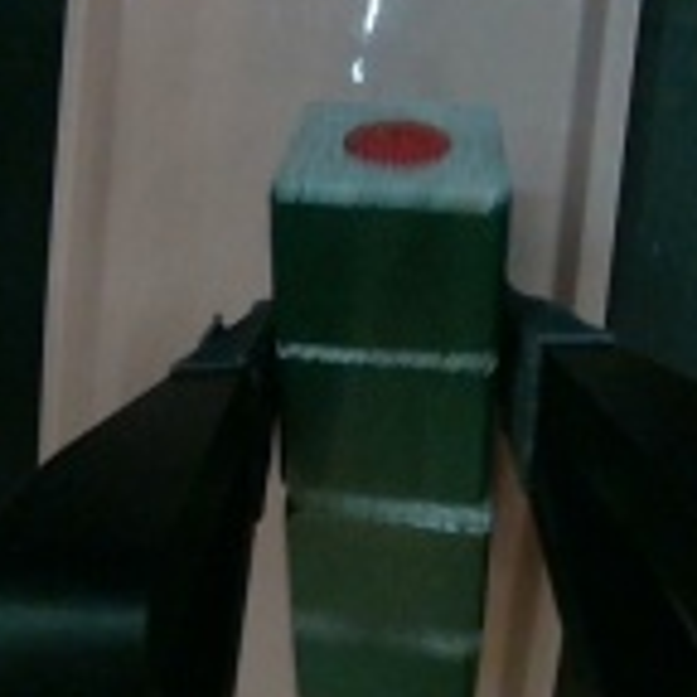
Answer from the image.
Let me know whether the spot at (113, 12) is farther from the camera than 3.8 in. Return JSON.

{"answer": true}

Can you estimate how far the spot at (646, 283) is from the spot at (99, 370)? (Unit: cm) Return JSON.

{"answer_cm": 15.5}

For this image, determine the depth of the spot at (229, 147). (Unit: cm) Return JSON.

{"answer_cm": 20.6}

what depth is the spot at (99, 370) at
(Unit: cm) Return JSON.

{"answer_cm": 23.0}

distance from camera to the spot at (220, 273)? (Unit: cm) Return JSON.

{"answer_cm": 21.1}

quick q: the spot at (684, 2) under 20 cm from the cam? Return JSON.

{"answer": true}

